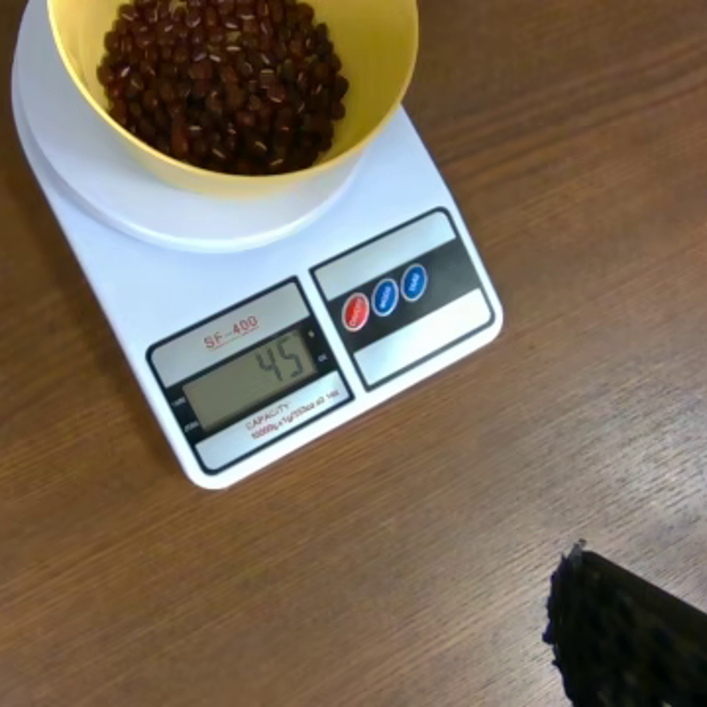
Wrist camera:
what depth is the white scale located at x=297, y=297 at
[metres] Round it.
Depth: 0.26 metres.
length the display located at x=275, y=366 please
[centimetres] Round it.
around 5 centimetres
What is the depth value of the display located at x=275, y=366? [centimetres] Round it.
Estimated at 25 centimetres.
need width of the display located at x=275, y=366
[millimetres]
19 millimetres or so.
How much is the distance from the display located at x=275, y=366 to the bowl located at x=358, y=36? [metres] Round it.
Approximately 0.13 metres.
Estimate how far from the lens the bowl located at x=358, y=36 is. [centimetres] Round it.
Estimated at 24 centimetres.
